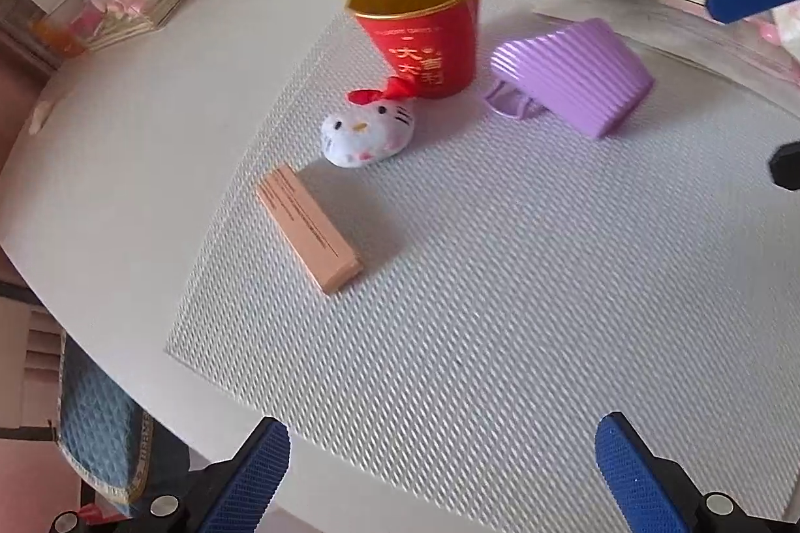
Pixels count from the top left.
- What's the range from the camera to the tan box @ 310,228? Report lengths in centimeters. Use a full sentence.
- In this image, the depth of the tan box @ 310,228 is roughly 20.2 centimeters.
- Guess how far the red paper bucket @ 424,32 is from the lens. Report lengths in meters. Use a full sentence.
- The z-distance from the camera to the red paper bucket @ 424,32 is 0.168 meters.
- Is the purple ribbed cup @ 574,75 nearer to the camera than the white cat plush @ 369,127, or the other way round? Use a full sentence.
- From the camera's viewpoint, the closer of the white cat plush @ 369,127 and the purple ribbed cup @ 574,75 is the purple ribbed cup.
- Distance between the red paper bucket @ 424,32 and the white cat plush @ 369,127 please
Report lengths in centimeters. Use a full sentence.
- The distance of the red paper bucket @ 424,32 from the white cat plush @ 369,127 is about 5.8 centimeters.
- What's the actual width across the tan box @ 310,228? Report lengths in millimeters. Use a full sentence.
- A gripper closing on the tan box @ 310,228 needs an opening of about 25 millimeters.
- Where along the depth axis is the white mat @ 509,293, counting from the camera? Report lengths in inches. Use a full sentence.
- The z-distance from the camera to the white mat @ 509,293 is 7.6 inches.
